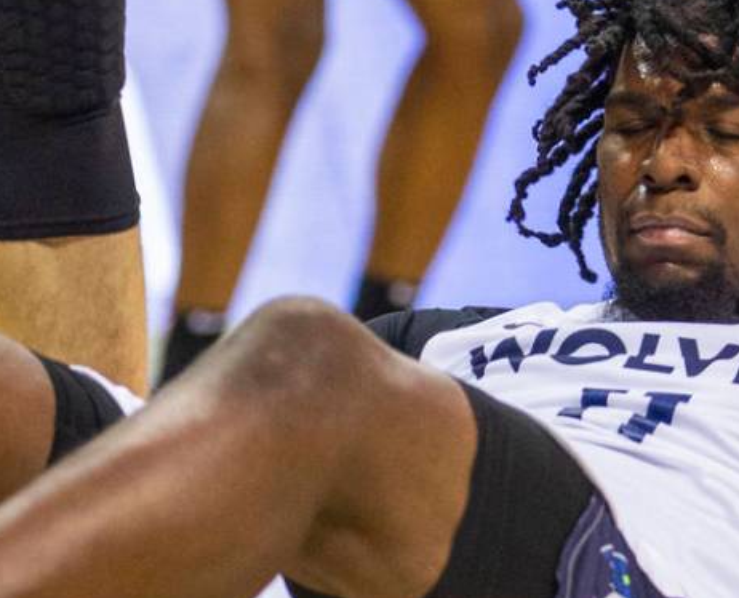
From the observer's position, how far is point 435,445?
3.42 m

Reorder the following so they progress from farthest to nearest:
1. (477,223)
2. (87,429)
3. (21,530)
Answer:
(477,223)
(87,429)
(21,530)

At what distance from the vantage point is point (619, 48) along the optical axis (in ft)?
15.7

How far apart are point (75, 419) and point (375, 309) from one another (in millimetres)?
6068

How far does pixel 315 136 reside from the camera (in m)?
12.3

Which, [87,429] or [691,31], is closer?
[87,429]

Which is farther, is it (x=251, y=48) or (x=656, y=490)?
(x=251, y=48)

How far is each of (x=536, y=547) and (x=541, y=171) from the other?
150 cm

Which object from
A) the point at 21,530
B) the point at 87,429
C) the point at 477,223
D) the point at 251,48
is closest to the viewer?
the point at 21,530

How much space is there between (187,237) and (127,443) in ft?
20.1

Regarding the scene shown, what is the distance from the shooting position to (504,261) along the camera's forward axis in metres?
12.6

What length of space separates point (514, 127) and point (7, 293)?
24.8 feet

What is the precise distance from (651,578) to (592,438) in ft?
1.32

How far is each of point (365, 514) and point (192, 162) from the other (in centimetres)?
599

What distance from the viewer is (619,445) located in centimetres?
411

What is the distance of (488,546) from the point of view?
3.48 meters

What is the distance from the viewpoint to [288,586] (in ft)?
11.6

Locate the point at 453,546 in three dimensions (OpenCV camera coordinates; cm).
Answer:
(5, 15, 344)

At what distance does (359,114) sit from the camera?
12.4 metres

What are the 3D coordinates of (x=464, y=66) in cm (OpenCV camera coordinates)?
(17, -41, 966)

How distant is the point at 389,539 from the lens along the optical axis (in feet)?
11.1

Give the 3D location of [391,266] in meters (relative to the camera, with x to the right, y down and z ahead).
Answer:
(0.04, -0.06, 9.85)

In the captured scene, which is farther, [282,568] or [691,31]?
[691,31]
